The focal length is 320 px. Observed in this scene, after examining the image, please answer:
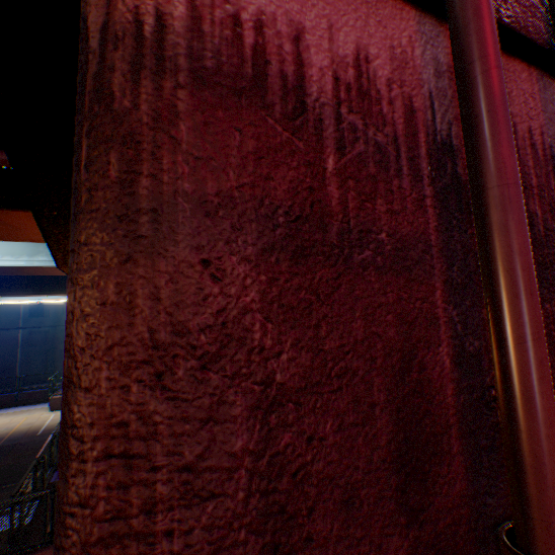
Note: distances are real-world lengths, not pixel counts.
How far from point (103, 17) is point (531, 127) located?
232cm

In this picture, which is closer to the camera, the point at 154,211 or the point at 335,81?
the point at 154,211

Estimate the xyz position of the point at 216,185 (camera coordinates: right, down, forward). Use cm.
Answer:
(-20, -30, 106)

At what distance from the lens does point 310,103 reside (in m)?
1.23

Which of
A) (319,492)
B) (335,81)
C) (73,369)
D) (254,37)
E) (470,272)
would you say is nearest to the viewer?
(73,369)

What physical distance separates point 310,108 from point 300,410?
1105 mm

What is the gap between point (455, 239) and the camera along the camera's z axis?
1.49 m

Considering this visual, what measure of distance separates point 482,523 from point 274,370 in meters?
1.16

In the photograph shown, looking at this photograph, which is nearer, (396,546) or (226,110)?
(226,110)

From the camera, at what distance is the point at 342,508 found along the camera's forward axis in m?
1.11

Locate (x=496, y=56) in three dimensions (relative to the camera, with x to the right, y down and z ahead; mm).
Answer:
(957, -965, 1319)

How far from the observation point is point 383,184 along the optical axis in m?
1.34

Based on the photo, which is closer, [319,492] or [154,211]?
[154,211]

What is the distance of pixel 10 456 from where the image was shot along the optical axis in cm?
1633

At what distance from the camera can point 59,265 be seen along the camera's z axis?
3741mm

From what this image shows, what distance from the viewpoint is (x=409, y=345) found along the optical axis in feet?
4.27

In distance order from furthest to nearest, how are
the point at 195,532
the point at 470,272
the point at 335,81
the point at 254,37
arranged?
the point at 470,272 > the point at 335,81 > the point at 254,37 > the point at 195,532

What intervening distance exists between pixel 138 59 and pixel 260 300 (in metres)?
0.89

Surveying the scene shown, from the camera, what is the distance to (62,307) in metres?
38.4

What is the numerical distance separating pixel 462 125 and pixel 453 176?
0.78 feet

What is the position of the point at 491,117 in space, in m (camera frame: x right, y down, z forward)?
(0.91, -0.67, 1.29)

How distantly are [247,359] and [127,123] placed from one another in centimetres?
84

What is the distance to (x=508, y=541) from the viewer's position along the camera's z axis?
4.40 feet
